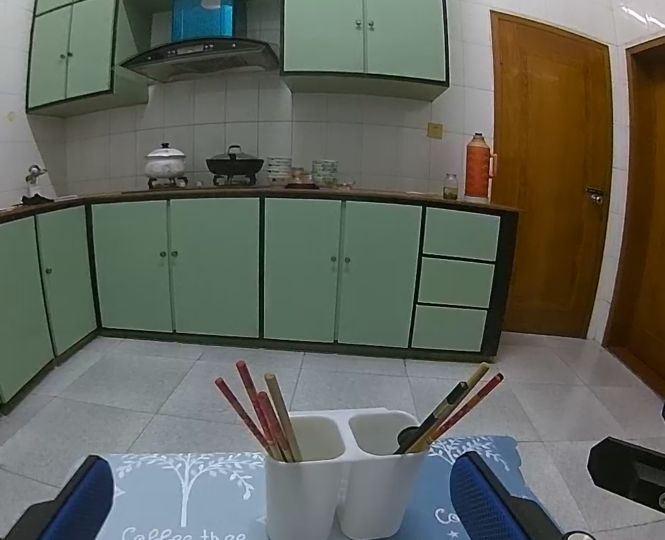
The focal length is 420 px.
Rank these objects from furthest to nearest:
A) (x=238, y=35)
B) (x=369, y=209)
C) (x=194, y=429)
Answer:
1. (x=238, y=35)
2. (x=369, y=209)
3. (x=194, y=429)

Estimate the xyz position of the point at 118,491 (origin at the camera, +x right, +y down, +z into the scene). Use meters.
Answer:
(-0.242, 0.248, 0.383)

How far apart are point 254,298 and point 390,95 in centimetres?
133.7

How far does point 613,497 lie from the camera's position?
103.1cm

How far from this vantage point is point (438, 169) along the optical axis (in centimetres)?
233.8

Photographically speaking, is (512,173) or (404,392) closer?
(404,392)

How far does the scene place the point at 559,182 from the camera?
7.585 ft

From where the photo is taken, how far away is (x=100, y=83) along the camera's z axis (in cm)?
184.5

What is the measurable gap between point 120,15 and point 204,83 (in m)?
0.68

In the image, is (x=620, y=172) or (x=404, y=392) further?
(x=620, y=172)

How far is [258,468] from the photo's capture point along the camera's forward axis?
46.0 centimetres

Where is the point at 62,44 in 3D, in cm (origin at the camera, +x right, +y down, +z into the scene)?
(-144.9, -137.9, 177.7)

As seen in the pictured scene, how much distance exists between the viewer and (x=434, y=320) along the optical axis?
1.97 m

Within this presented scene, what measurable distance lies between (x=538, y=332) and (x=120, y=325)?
101.08 inches

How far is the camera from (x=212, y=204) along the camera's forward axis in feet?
6.19

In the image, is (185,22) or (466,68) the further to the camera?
(466,68)

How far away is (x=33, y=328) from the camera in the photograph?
144.7cm

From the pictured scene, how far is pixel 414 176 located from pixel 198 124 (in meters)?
1.29

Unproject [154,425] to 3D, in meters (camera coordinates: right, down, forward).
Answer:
(-0.627, 0.543, 1.317)

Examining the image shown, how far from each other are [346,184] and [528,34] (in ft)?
5.11

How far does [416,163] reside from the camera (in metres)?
2.33

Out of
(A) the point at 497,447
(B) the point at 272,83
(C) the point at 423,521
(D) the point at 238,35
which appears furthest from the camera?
(B) the point at 272,83

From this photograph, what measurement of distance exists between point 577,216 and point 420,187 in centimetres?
106.0
